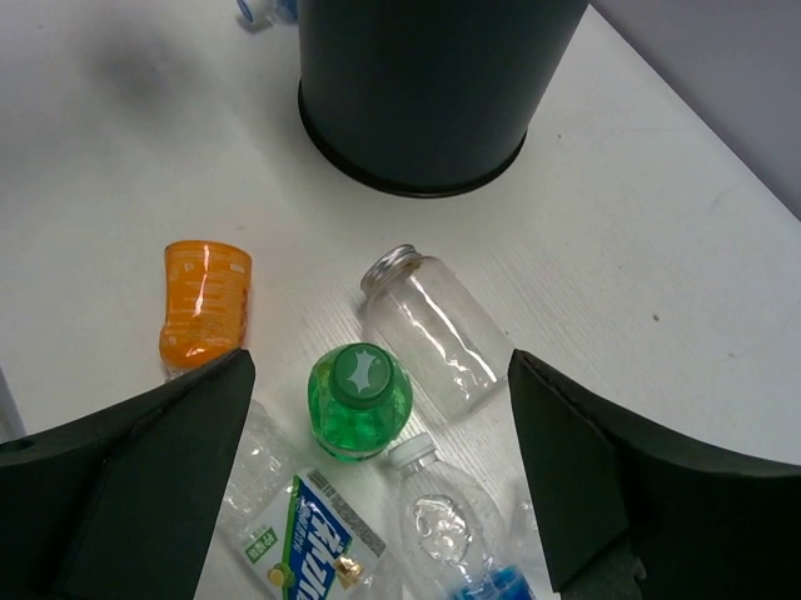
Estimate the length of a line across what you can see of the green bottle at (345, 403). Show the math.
True size: about 5.8 cm
Endpoints: (309, 409), (412, 394)
Apparent size = sqrt((412 - 309)^2 + (409 - 394)^2) = 104 px
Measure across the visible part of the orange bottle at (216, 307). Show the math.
True size: about 5.4 cm
Endpoints: (167, 304), (246, 309)
Apparent size = sqrt((246 - 167)^2 + (309 - 304)^2) = 79 px
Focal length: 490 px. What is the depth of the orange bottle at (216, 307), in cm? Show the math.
Depth = focal length * true size / apparent size = 490 * 5.4 / 79 = 33.5 cm
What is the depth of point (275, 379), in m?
0.38
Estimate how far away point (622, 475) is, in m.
0.08
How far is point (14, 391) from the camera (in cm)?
35.2
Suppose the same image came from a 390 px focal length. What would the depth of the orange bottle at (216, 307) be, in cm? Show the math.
Depth = focal length * true size / apparent size = 390 * 5.4 / 79 = 26.7 cm
